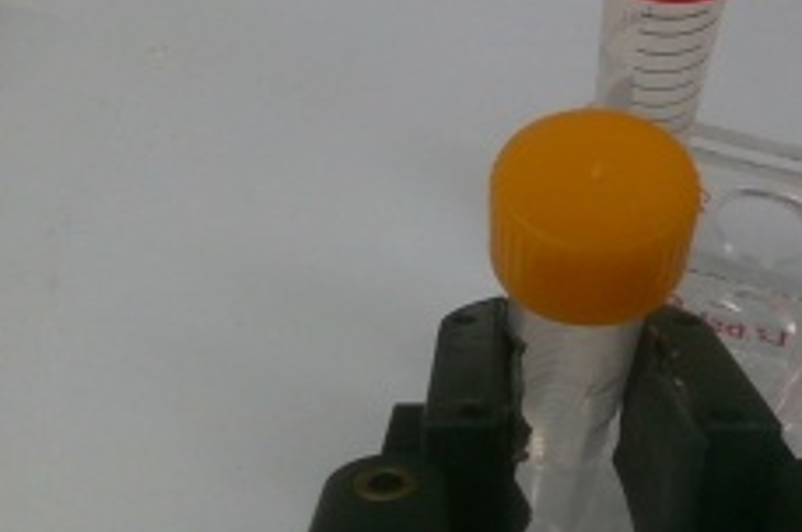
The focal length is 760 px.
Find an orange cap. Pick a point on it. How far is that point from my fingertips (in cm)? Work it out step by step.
Where the fingertips would meet: pixel (552, 383), depth ≈ 11.2 cm
Orange cap: pixel (593, 183), depth ≈ 6.1 cm
Ahead = object depth - fingertip depth = 6.1 - 11.2 = -5.1 cm
Right of the fingertips ≈ -0.1 cm
Down from the fingertips ≈ -2.0 cm
Total distance = √(ahead² + right² + down²) = √((-5.1)² + (-0.1)² + (-2.0)²) = 5.5 cm
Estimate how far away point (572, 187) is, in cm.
6.1
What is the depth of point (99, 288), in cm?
21.4
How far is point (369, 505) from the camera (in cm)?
6.8
